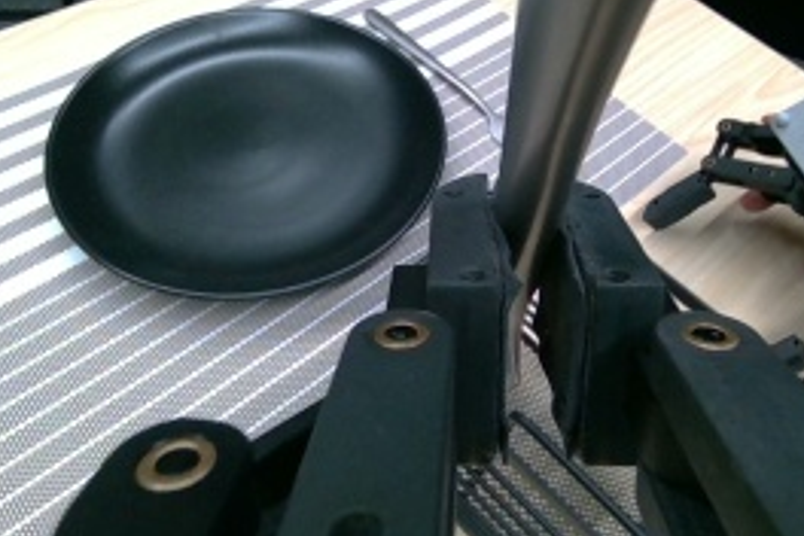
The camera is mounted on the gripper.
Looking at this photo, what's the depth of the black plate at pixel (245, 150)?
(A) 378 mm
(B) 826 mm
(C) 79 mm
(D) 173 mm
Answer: (A)
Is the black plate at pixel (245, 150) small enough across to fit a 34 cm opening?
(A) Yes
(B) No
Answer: (A)
